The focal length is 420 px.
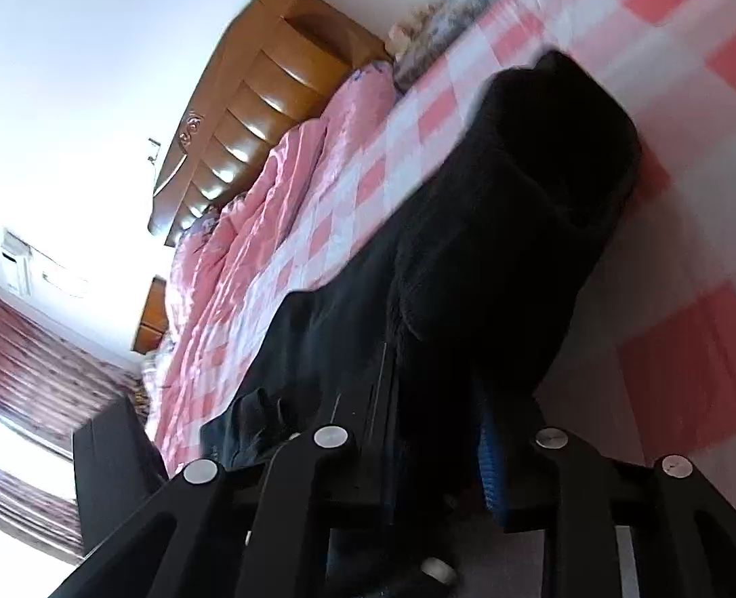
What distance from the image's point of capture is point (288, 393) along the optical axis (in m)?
0.393

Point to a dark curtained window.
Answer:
(31, 381)

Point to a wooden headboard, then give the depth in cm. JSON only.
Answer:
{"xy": [255, 103], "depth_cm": 166.7}

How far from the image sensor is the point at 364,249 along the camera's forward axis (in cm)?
34.7

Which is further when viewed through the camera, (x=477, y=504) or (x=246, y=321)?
(x=246, y=321)

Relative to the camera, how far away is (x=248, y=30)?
1442mm

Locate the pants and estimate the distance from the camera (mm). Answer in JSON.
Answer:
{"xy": [505, 226], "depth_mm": 100}

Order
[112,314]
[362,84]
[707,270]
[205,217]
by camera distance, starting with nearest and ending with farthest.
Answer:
[707,270], [362,84], [205,217], [112,314]

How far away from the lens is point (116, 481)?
98 millimetres

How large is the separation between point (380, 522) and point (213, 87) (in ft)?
6.589

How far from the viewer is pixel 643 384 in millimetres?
133

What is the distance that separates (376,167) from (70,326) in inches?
178.02

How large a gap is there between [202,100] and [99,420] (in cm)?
198.1

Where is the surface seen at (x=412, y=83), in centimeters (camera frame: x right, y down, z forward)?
(14.2, -75.3, 133.0)

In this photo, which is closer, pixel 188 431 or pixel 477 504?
pixel 477 504

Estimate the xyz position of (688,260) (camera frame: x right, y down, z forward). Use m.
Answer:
(0.126, -0.012, 0.130)

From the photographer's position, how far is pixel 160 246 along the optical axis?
262.9 cm

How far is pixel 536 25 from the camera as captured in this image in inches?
11.39

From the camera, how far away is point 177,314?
1.892 meters

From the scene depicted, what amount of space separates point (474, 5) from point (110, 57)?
5.918ft

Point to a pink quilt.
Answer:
[255, 213]
